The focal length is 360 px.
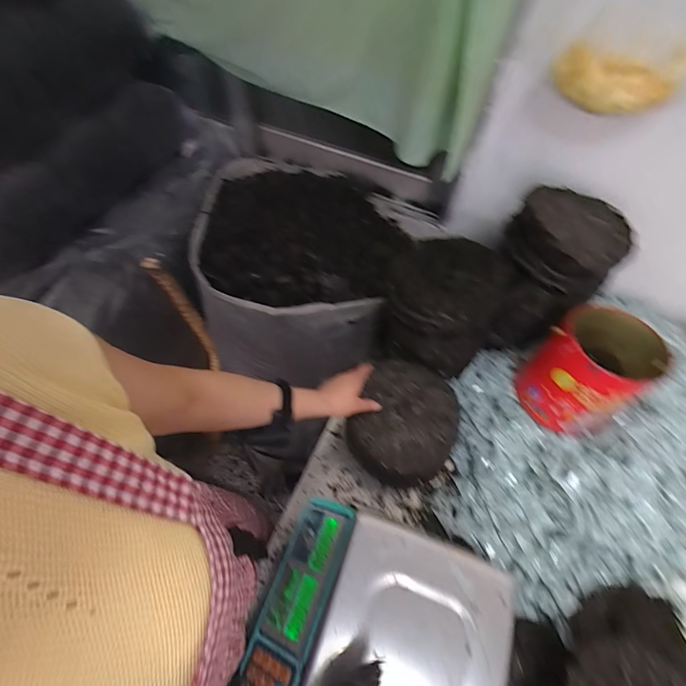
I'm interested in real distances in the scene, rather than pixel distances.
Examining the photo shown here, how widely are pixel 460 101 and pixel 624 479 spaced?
0.73m

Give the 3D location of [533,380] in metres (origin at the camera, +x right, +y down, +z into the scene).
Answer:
(0.343, 0.068, 0.648)

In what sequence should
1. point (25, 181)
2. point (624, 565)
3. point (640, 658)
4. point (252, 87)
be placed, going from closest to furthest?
point (640, 658), point (624, 565), point (25, 181), point (252, 87)

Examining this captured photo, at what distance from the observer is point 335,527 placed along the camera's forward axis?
547mm

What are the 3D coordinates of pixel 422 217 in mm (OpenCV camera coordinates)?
(209, -332, 952)

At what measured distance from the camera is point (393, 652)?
44.7 centimetres

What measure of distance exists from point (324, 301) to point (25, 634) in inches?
24.00

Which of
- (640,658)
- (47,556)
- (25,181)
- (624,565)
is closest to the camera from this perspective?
(47,556)

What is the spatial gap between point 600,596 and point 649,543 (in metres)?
0.13

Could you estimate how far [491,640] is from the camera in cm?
45.3

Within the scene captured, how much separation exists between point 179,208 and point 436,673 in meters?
0.98

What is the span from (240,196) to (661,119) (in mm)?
808

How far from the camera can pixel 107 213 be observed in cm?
88.9

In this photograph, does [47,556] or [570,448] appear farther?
[570,448]

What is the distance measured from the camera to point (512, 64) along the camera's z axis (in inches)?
25.07

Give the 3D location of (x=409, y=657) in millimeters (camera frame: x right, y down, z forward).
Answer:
(82, 389, 447)

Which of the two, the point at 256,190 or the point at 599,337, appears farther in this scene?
the point at 256,190

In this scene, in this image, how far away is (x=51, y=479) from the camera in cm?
18.8

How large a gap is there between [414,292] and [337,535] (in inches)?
15.87

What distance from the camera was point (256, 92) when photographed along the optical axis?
920 mm

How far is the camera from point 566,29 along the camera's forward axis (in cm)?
57.8

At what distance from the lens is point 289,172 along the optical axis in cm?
97.5
